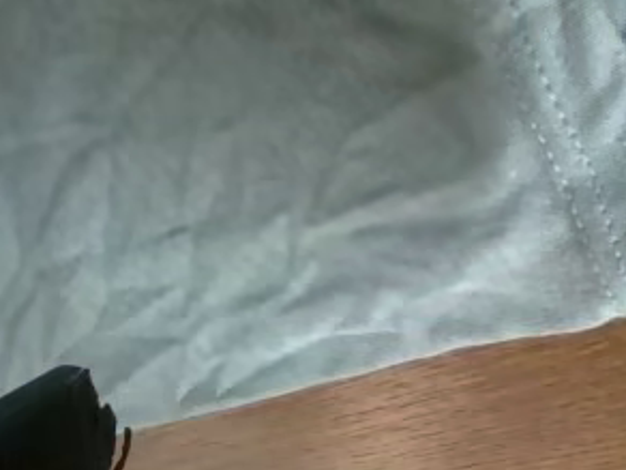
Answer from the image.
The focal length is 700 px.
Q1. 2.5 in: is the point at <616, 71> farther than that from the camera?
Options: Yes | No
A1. Yes

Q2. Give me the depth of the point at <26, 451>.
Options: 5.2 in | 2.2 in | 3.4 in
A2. 3.4 in

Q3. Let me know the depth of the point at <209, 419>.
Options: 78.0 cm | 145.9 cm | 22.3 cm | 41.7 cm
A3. 22.3 cm

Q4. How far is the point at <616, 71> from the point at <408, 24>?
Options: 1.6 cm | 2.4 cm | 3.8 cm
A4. 3.8 cm

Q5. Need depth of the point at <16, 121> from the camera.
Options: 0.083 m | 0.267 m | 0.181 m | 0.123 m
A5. 0.181 m

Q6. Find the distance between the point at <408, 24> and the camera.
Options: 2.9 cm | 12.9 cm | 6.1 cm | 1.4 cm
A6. 12.9 cm

